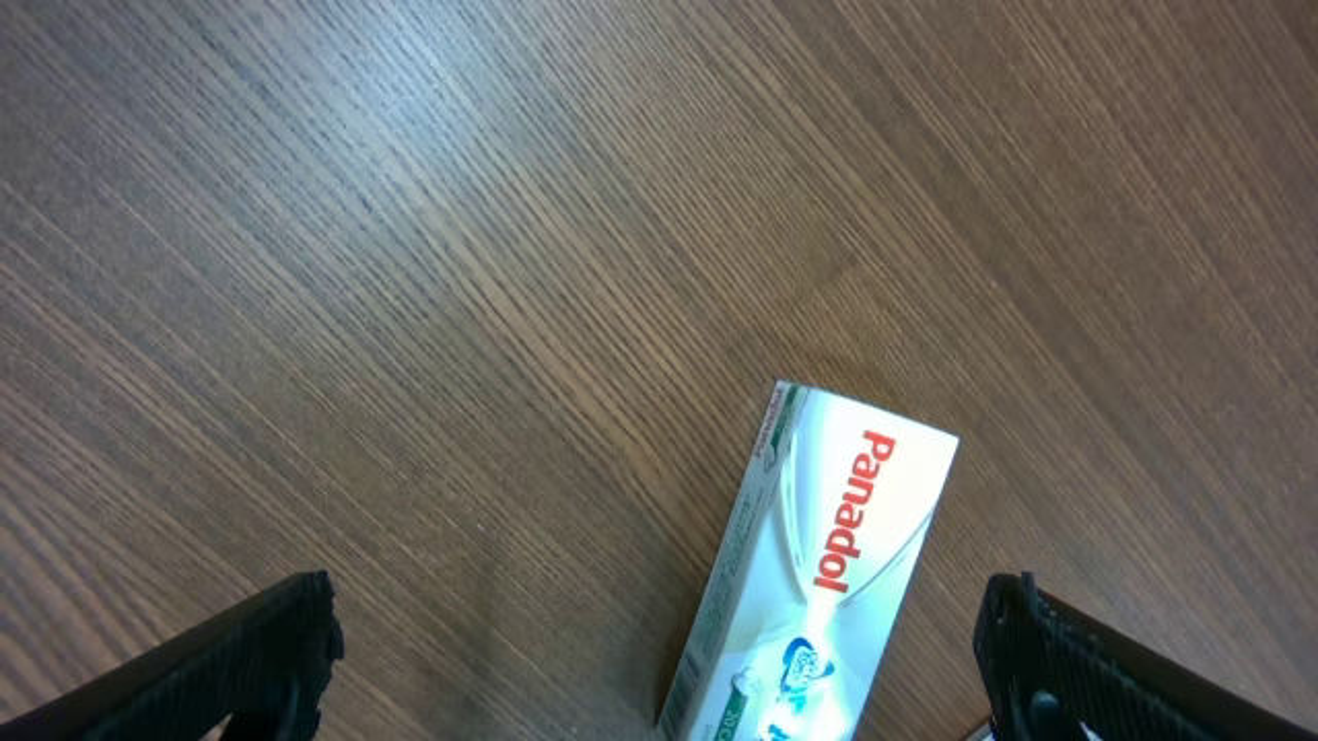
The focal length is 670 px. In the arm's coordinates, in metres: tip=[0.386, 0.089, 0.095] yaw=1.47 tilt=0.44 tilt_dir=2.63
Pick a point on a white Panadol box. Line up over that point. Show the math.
White Panadol box: pixel (849, 466)
Where the gripper would land: (592, 463)
Offset right in the picture ≈ 0.070 m
Offset up in the picture ≈ 0.002 m
Picture right, in the arm's axes = (cos(yaw), sin(yaw)) = (cos(1.47), sin(1.47)) = (0.101, 0.995)
Picture up, in the arm's axes = (-sin(yaw), cos(yaw)) = (-0.995, 0.101)
Move = offset right × picture right + offset up × picture up = 0.070 × (0.101, 0.995) + 0.002 × (-0.995, 0.101) = (0.005, 0.070) m
Goal = tip + move = (0.386, 0.089) + (0.005, 0.070) = (0.391, 0.159) m
Distance to move = √(0.005² + 0.070²) = 0.070 m
Already lined up (within 0.02 m)? 0.070 ≥ 0.02, so no
